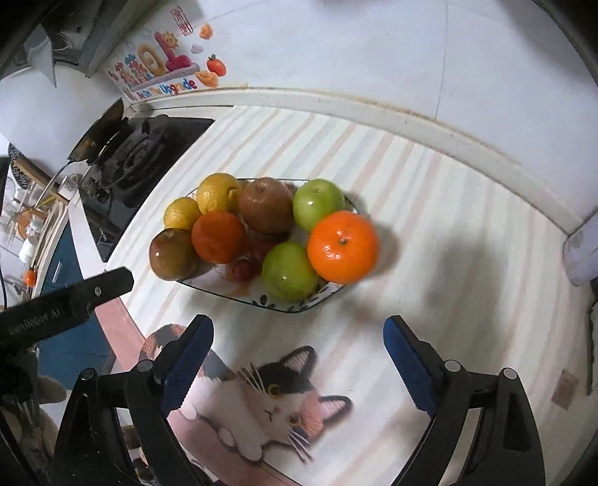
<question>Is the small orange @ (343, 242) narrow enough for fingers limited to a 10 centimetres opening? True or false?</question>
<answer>True.</answer>
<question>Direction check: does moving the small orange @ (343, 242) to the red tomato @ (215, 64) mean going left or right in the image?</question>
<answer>Left.</answer>
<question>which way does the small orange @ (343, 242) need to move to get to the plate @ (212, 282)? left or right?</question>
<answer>Left.</answer>
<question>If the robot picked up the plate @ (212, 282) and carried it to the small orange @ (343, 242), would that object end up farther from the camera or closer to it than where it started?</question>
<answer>Closer.</answer>
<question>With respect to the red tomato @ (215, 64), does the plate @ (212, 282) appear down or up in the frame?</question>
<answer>Down.</answer>
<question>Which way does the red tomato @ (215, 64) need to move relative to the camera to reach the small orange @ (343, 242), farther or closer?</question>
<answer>Closer.</answer>
